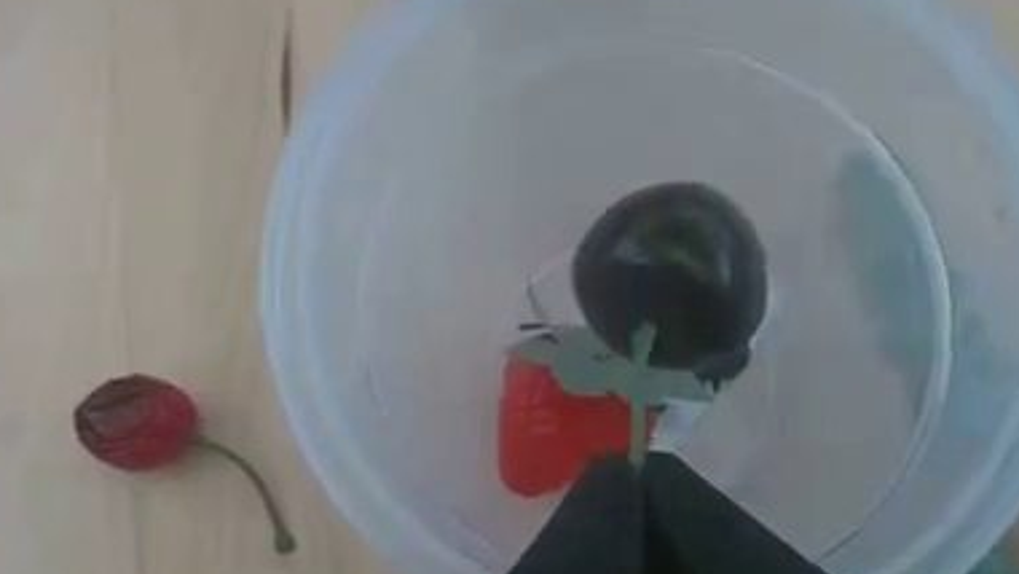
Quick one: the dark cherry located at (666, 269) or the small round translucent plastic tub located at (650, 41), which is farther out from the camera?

small round translucent plastic tub

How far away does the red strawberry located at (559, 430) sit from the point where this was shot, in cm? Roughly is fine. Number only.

14

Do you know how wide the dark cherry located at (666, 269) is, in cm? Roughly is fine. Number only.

3

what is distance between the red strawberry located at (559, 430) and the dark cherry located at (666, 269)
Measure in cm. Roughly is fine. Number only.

3

